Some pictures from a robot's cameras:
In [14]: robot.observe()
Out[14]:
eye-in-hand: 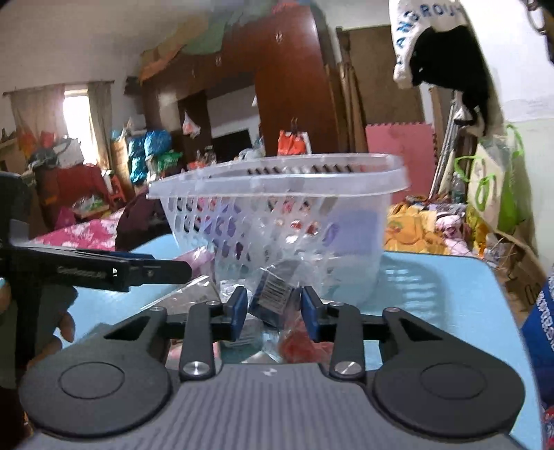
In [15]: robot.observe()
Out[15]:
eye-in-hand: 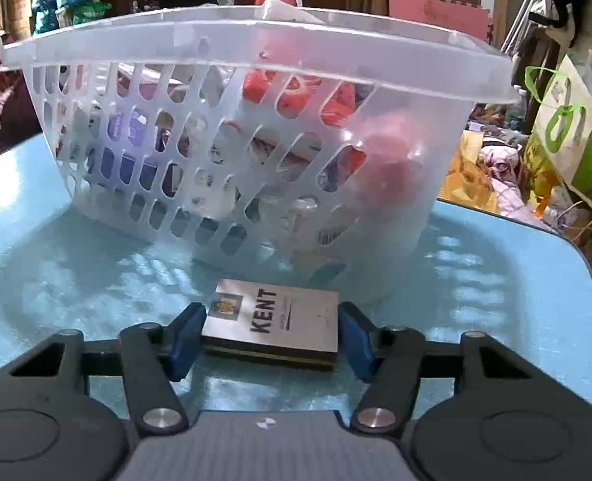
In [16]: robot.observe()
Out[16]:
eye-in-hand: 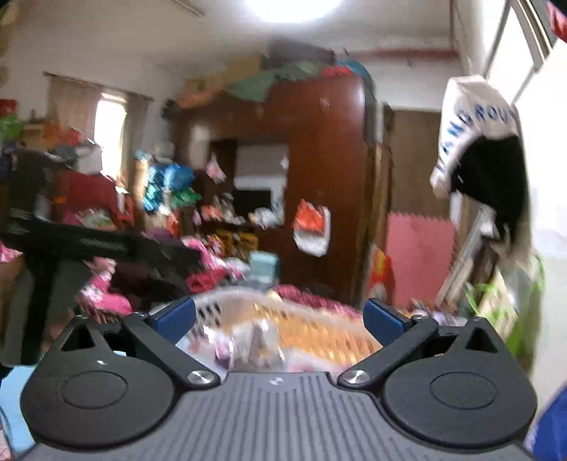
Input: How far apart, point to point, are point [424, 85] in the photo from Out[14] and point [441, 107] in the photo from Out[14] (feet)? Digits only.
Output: 1.0
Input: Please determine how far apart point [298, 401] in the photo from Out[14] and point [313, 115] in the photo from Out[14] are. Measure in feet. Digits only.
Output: 8.3
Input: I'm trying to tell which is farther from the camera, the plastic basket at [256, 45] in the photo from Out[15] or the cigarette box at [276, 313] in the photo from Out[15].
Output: cigarette box
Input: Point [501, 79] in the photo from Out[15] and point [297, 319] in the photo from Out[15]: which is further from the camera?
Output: point [297, 319] in the photo from Out[15]
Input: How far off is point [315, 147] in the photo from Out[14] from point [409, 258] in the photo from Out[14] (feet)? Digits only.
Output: 7.4
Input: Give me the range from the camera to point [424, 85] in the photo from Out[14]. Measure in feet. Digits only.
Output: 6.8
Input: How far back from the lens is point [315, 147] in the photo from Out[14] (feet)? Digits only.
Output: 7.8
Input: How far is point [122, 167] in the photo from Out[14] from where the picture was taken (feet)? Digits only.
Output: 10.5
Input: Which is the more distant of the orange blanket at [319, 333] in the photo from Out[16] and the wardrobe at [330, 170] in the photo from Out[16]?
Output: wardrobe
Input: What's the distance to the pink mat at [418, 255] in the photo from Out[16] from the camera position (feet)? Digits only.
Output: 7.9
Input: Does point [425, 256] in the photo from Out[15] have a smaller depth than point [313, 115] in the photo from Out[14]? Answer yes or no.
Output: yes
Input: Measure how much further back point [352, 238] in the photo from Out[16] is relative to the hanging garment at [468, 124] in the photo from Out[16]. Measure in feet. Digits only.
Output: 5.0
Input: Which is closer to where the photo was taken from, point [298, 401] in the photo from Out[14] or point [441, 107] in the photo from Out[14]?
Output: point [298, 401] in the photo from Out[14]
